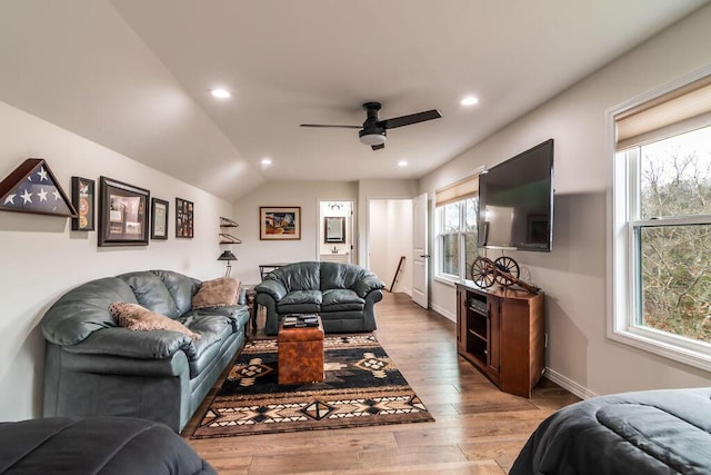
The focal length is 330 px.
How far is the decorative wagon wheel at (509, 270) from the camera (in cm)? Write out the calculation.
Endpoints: (506, 256), (506, 287)
Actual size: about 31.0 cm
Size in the image = 287 - 256 = 31 px
Distance = focal length * actual size / size in the image = 330 * 31.0 / 31 = 330.0 cm
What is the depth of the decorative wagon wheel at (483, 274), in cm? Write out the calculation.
Endpoints: (483, 256), (483, 289)
Actual size: about 31.1 cm
Size in the image = 289 - 256 = 33 px
Distance = focal length * actual size / size in the image = 330 * 31.1 / 33 = 311.0 cm
